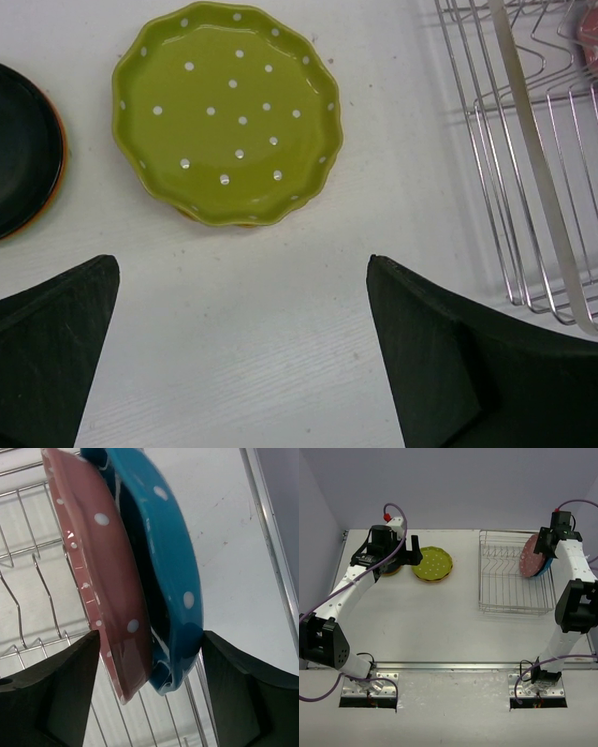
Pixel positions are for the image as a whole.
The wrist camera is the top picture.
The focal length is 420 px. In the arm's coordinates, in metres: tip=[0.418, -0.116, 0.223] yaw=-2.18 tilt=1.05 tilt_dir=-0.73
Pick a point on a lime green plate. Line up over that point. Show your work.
Lime green plate: at (228, 112)
Going straight down, the gripper lands at: (198, 276)
Gap right in the picture: about 0.020 m
Gap up in the picture: about 0.136 m
Picture right, in the arm's axes = (cos(yaw), sin(yaw)) = (cos(-2.18), sin(-2.18)) = (-0.572, -0.820)
Picture up, in the arm's axes = (-sin(yaw), cos(yaw)) = (0.820, -0.572)
Move = gap right * picture right + gap up * picture up = 0.020 * (-0.572, -0.820) + 0.136 * (0.820, -0.572) = (0.100, -0.094) m
New position = tip + move = (0.418, -0.116) + (0.100, -0.094) = (0.518, -0.210) m
Distance to move = sqrt(0.100^2 + (-0.094)^2) = 0.137 m
Lined up to begin with (within 0.02 m)? 0.137 >= 0.02, so no
